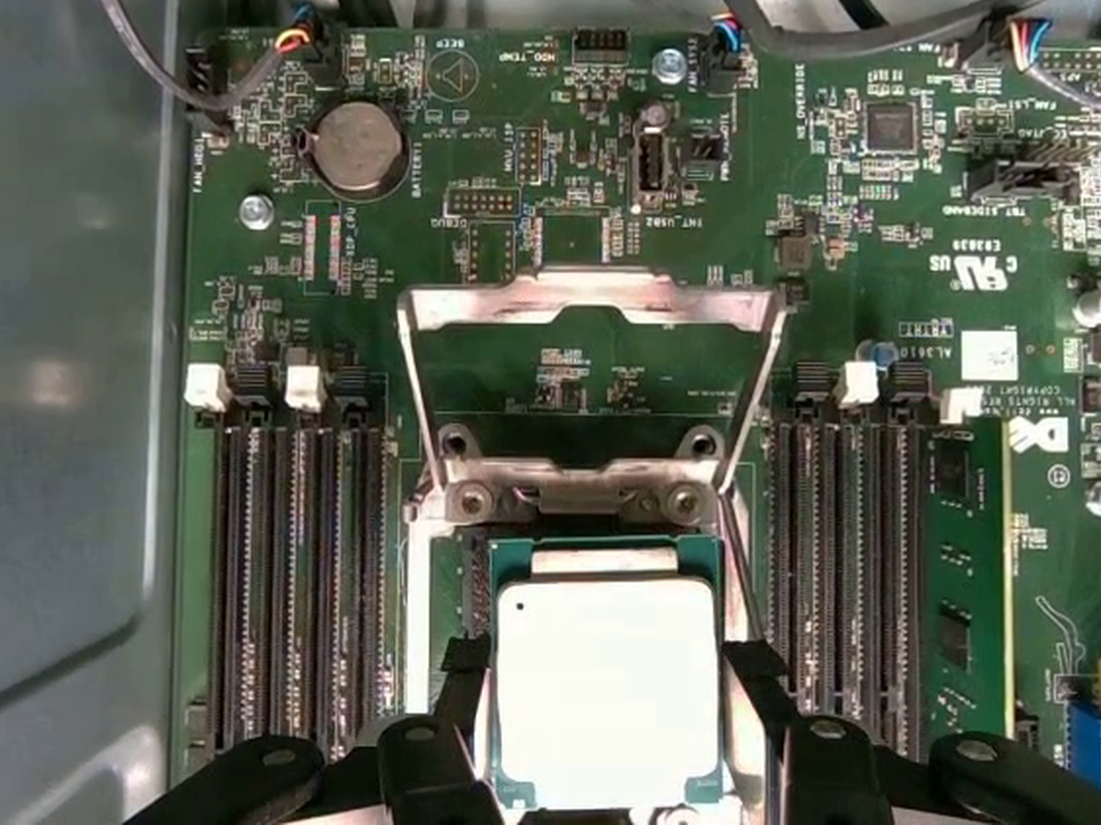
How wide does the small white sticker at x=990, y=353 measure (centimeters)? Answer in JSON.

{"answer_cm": 1.3}

